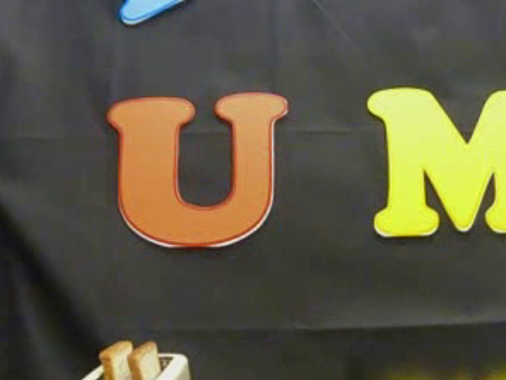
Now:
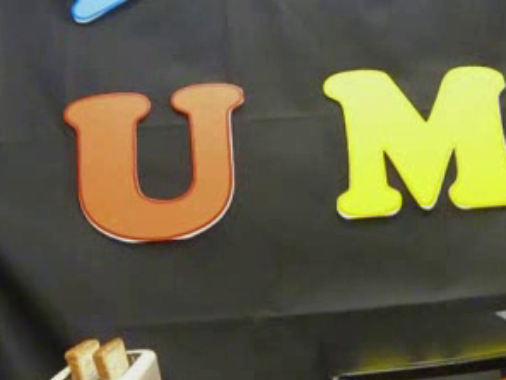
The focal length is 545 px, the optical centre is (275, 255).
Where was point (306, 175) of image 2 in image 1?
[346, 190]
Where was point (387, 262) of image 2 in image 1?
[421, 281]
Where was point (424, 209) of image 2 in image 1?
[461, 231]
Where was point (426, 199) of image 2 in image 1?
[463, 221]
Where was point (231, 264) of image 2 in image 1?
[266, 274]
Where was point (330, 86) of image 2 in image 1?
[374, 102]
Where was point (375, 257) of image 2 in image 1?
[410, 276]
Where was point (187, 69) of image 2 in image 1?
[232, 77]
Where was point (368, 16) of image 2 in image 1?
[415, 34]
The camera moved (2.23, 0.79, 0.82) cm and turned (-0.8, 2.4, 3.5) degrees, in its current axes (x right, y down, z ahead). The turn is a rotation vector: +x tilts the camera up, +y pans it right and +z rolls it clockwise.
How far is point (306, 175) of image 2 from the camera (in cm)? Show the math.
In image 1: (346, 190)
Lens distortion: too large to triangulate
Estimated depth ~ 88.8 cm
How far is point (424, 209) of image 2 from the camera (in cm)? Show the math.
In image 1: (461, 231)
Lens distortion: too large to triangulate
Estimated depth ~ 89.5 cm
